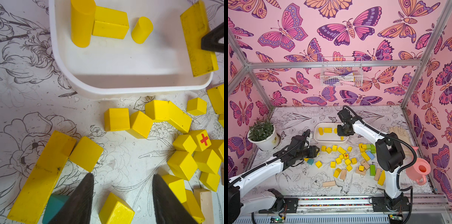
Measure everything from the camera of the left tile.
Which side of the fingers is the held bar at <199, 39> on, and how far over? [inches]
right by 4.2
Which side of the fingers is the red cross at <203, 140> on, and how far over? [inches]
right by 5.6
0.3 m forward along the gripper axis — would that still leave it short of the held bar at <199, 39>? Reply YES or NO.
NO
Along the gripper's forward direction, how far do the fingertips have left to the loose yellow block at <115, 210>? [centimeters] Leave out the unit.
2.1
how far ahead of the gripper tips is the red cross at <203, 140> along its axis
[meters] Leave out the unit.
0.116
